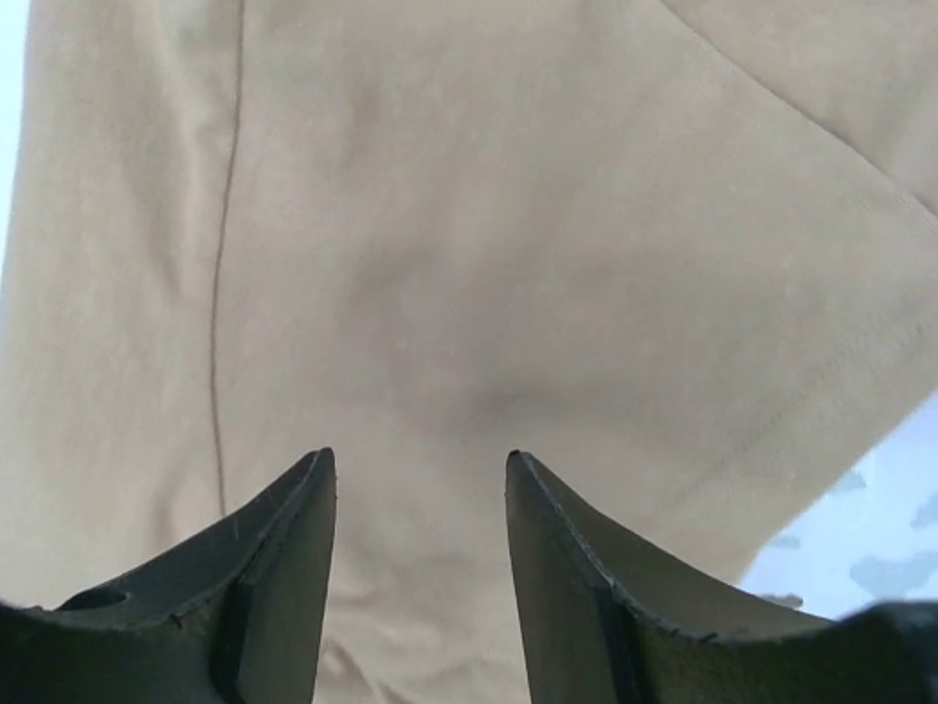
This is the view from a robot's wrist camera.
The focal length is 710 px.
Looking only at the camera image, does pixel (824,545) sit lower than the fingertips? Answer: Yes.
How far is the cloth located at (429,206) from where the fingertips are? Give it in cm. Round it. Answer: Approx. 7 centimetres.
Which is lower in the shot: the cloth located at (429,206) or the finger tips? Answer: The finger tips.
